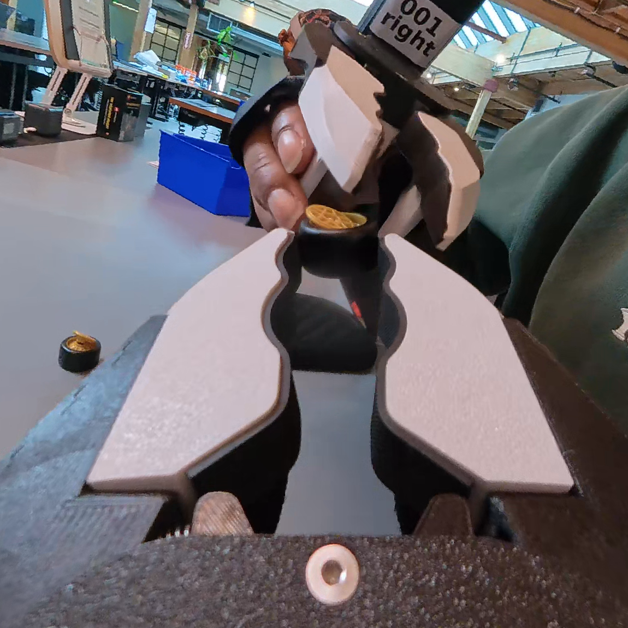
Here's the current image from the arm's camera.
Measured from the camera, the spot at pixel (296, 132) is 18.1 centimetres away.
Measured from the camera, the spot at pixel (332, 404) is 35.8 centimetres away.
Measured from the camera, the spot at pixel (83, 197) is 63.2 centimetres away.
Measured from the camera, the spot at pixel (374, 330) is 16.5 centimetres away.
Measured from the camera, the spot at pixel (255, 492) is 7.8 centimetres away.
